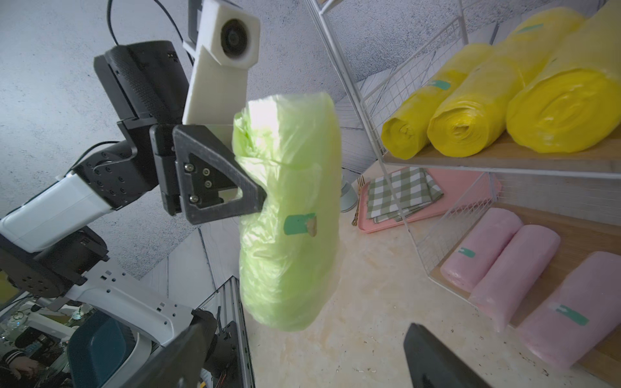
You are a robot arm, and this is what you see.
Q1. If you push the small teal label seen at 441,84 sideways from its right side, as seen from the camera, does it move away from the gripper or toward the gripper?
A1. toward the gripper

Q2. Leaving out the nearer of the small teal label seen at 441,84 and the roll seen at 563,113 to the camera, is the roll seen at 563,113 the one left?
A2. no

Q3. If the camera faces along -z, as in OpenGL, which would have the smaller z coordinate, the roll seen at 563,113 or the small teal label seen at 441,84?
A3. the small teal label

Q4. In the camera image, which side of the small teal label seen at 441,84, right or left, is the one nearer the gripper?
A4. left

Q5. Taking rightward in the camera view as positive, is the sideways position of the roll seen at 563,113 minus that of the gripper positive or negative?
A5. positive

